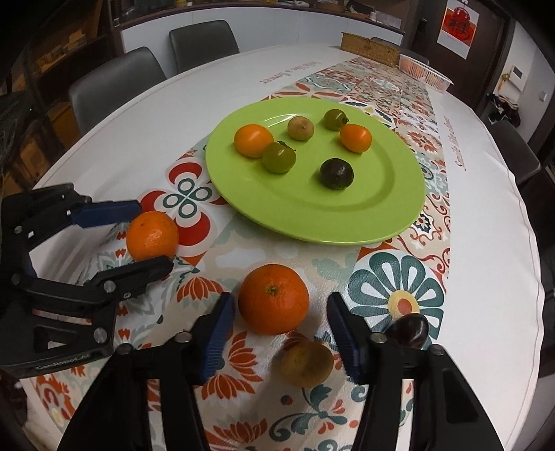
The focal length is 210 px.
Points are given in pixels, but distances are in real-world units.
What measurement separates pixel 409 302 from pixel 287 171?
147 millimetres

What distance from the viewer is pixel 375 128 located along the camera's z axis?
0.720 feet

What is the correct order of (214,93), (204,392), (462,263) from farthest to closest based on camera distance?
(214,93), (462,263), (204,392)

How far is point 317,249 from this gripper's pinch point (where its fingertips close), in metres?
0.046

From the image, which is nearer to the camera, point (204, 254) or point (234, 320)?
point (234, 320)

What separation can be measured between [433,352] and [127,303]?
18.6 centimetres

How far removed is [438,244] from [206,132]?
28.2cm

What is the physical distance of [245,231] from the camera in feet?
0.523

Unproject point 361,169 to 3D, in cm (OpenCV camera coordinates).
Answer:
(8.1, -7.0, 19.5)

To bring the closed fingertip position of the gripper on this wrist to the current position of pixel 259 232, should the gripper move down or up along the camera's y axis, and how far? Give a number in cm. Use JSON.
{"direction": "up", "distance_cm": 4.1}

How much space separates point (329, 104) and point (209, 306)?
268 mm

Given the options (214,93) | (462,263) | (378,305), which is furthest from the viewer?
(214,93)

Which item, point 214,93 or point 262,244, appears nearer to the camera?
point 262,244

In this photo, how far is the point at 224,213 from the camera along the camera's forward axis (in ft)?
0.547

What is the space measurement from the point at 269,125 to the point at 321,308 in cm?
19.7

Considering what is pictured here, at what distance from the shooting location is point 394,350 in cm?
6.4

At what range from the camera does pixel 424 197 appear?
0.533 ft

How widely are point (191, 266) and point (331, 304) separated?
98mm

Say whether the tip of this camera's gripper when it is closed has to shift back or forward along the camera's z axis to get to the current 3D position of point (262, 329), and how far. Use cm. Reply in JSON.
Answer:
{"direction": "back", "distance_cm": 2.1}

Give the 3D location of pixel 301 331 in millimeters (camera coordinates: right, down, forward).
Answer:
(13, 58, 126)

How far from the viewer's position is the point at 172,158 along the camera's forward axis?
0.653 feet

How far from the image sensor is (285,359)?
0.104 meters

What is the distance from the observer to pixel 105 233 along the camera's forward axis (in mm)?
151

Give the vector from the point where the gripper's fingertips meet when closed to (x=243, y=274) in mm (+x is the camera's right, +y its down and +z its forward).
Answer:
(-27, -13, 14)

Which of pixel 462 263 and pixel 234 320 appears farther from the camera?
pixel 462 263

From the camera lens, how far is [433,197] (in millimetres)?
195

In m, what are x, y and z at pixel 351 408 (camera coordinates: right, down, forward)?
(0.046, 0.109, 0.100)
